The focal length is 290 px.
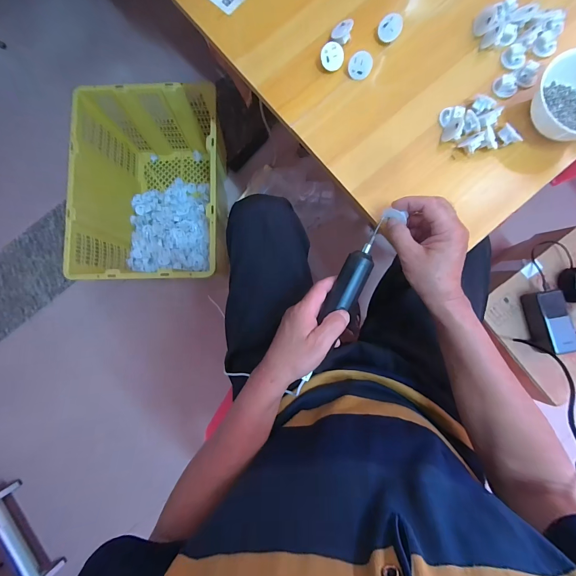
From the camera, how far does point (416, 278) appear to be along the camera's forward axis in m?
0.346

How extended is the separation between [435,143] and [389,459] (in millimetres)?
413

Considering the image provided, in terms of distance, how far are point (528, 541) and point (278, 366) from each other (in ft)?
0.797

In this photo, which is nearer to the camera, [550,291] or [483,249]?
[483,249]

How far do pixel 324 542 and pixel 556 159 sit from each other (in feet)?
1.712

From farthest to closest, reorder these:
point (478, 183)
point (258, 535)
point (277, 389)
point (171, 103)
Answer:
point (171, 103) > point (478, 183) > point (277, 389) > point (258, 535)

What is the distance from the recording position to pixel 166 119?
2.657 feet

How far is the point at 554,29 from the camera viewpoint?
399mm

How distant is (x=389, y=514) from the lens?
0.225m

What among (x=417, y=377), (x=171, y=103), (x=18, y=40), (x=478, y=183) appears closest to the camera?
(x=478, y=183)

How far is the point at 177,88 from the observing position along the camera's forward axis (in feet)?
2.320

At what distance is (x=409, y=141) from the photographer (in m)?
0.421

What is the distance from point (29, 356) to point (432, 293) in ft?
3.931

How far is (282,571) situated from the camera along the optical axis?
19.7 cm

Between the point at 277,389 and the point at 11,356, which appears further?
the point at 11,356

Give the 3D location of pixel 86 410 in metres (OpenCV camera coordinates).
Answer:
(-0.666, 0.407, 0.967)

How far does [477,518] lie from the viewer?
23.8 centimetres

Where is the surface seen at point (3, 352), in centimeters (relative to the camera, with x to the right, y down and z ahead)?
(-91.7, 20.6, 94.3)

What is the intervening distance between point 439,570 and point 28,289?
1197mm

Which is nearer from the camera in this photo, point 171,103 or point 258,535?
point 258,535

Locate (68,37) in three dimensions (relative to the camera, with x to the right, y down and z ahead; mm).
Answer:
(-861, -984, 1142)

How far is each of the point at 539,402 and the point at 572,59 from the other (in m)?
0.637

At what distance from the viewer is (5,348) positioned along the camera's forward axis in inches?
37.08
